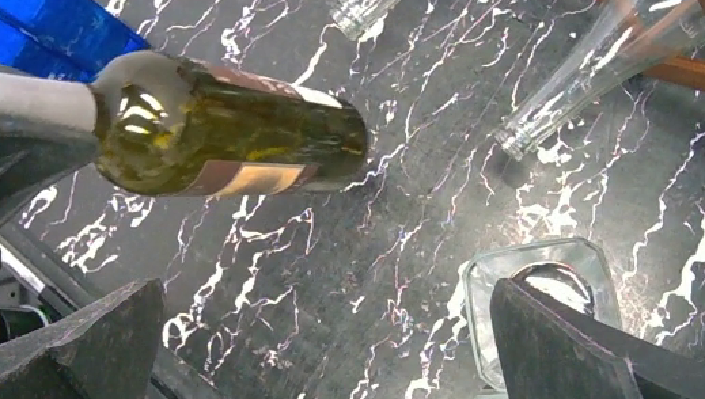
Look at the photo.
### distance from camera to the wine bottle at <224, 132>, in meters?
0.304

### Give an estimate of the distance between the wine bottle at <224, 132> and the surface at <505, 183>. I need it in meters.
0.258

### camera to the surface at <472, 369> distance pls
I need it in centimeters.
45.4

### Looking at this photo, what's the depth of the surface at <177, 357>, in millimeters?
529

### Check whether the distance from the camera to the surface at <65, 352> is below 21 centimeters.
yes

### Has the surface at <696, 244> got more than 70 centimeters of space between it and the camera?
no

